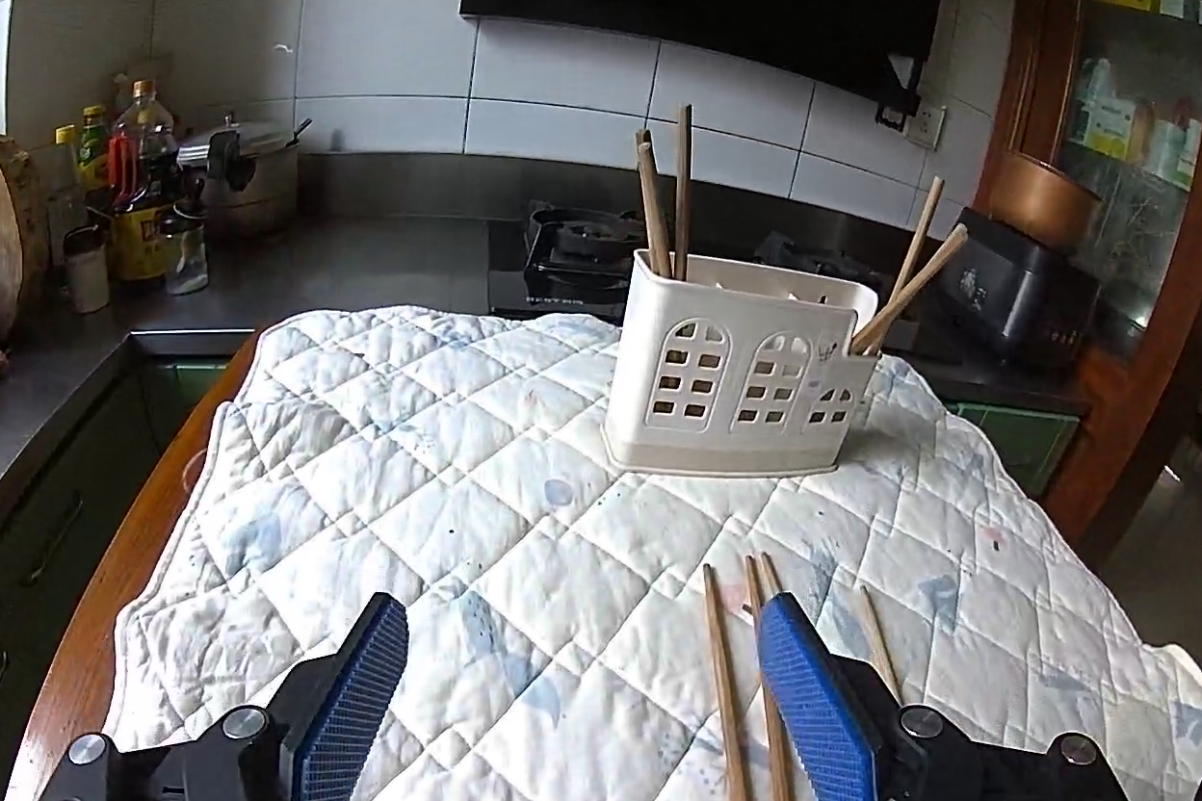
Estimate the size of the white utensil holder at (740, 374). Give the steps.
Real size ≈ 15.8 cm
Edge pixels: (728, 475), (758, 265)
Size in the image = √((758 − 728)² + (475 − 265)²) = 212 px
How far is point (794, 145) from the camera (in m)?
1.05
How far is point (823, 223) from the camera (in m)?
1.13
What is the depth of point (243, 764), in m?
0.06
